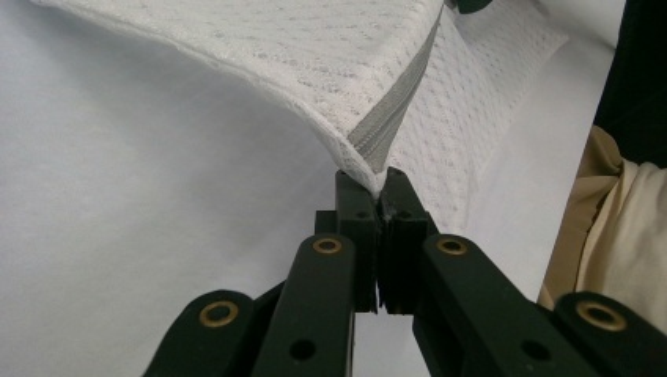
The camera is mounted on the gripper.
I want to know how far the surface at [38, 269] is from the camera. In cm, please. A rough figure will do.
9cm.
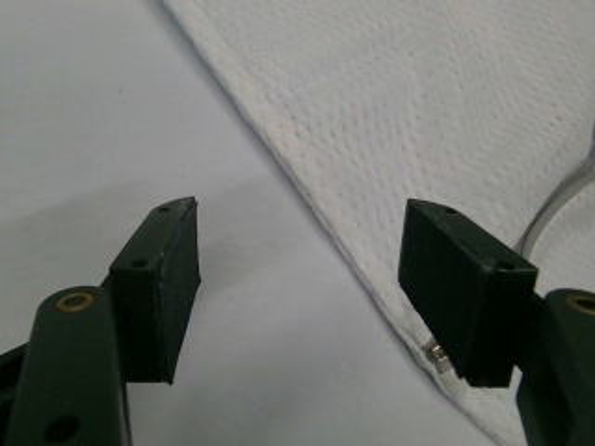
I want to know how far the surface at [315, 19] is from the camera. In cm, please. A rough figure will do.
18cm.
